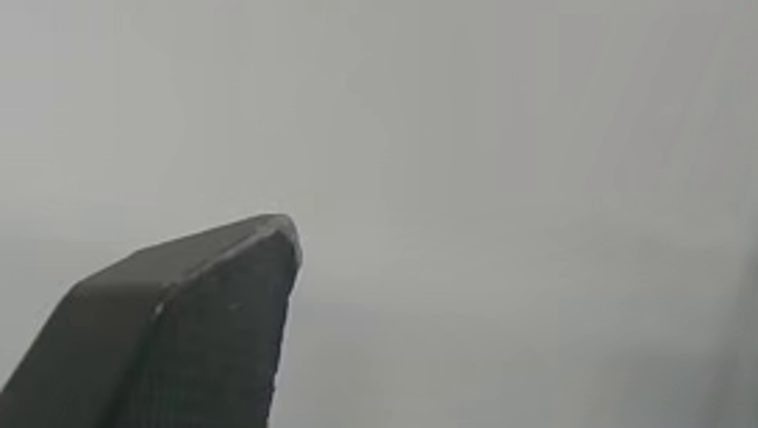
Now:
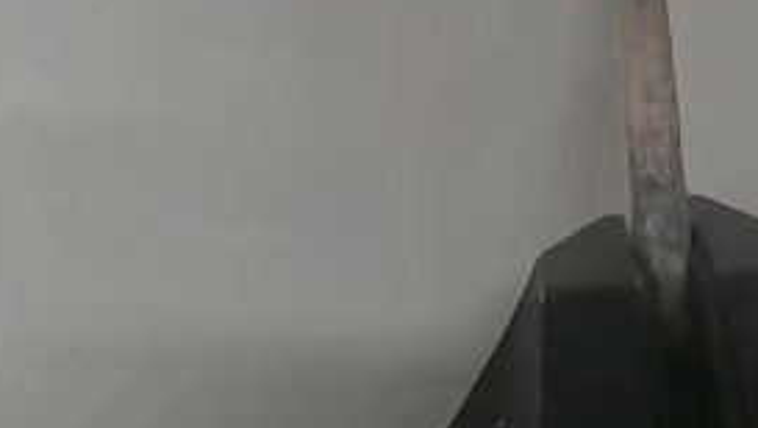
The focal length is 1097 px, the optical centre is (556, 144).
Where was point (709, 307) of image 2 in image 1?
on the gripper
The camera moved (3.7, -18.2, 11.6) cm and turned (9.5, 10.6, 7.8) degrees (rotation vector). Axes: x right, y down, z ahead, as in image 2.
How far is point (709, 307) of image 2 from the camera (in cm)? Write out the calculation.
Same point in image 1: it moves with the camera, so can't triangulate
Depth by eye ≈ 7.8 cm
